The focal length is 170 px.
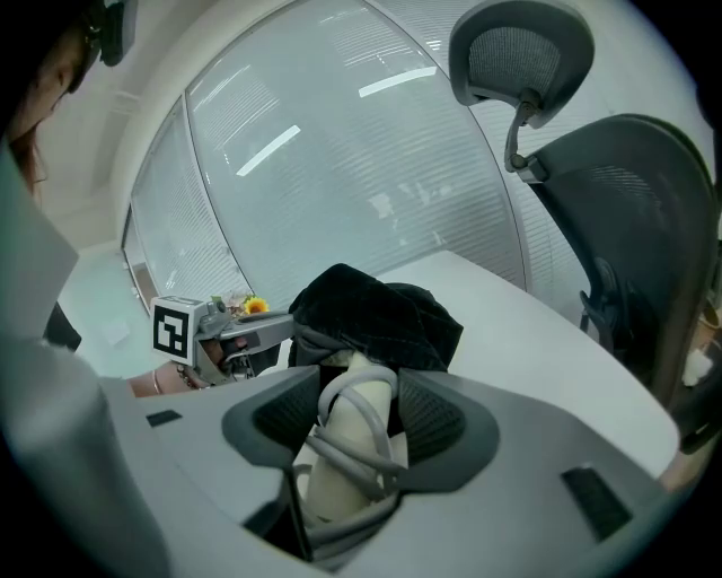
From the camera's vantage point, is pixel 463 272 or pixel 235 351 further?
pixel 463 272

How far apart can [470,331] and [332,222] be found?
528mm

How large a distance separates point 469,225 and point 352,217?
40.3 cm

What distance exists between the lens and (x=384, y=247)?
1.901 ft

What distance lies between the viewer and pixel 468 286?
0.927ft

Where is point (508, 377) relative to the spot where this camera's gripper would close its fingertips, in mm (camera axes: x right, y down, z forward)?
(142, 35, 10)

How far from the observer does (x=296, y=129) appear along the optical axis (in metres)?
0.47

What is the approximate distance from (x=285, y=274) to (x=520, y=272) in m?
0.93

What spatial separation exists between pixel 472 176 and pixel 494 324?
52.5cm

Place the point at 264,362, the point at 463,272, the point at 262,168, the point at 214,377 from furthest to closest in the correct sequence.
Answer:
the point at 262,168, the point at 463,272, the point at 264,362, the point at 214,377

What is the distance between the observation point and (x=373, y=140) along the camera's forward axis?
0.46m

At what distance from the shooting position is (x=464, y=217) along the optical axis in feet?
1.65

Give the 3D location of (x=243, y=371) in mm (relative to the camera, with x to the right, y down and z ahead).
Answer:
(-156, 117, 181)

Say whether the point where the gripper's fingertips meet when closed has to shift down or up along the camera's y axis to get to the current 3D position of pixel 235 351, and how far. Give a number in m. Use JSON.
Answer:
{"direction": "down", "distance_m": 0.030}

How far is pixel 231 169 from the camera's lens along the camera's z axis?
53.8 cm

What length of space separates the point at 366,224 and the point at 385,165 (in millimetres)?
206

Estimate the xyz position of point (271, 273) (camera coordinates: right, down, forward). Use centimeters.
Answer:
(-38.3, -3.8, 66.5)

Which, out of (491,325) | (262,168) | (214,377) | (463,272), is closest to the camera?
(214,377)

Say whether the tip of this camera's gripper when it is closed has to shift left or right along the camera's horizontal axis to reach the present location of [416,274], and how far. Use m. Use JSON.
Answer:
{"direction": "right", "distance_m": 0.153}

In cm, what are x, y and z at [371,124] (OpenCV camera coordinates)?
(3.0, -52.3, 44.4)

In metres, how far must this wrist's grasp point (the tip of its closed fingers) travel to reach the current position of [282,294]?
0.67

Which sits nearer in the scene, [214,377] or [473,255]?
[214,377]

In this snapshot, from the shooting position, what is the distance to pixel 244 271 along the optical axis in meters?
0.68

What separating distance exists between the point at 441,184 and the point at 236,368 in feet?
2.22

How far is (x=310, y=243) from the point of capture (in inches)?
23.83

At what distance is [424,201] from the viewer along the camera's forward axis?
511 mm

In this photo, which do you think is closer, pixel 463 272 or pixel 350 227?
pixel 463 272
